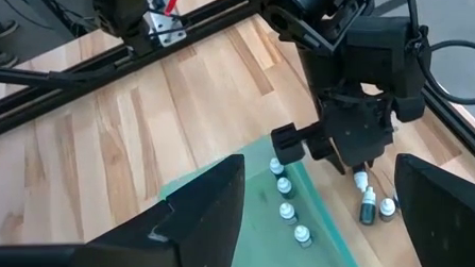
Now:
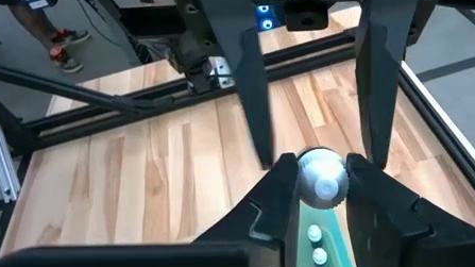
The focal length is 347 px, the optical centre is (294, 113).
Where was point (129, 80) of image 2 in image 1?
[64, 55]
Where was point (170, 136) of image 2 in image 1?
[120, 104]
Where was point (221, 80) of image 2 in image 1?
[162, 38]
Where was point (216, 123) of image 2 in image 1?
[165, 83]
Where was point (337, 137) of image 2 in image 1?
[288, 75]
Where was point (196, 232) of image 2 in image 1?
[161, 190]
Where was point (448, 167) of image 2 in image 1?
hidden
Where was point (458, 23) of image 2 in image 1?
out of view
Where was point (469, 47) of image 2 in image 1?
out of view
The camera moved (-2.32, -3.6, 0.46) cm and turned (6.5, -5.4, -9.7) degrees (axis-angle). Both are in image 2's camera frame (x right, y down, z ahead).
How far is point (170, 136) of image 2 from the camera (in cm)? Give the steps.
Match in image 1: (120, 104)
Lens distortion: small
Without the rotation = (120, 104) rotated by (-6.5, 5.4, 9.7) degrees = (160, 117)
Parallax in y = 117 - 136 = -19 px
Pixels from centre = 117 - 113 = 4 px
Depth = (focal length * move down - pixels from centre * move ahead) / parallax = (347 * (-3.6) - 4 * 0.46) / (-19) = (-1249.2 - 1.84) / (-19) = -1251.04 / (-19) = 65.8 cm
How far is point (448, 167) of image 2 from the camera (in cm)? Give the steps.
Match in image 1: hidden, so can't triangulate
Estimated depth ≈ 53.0 cm
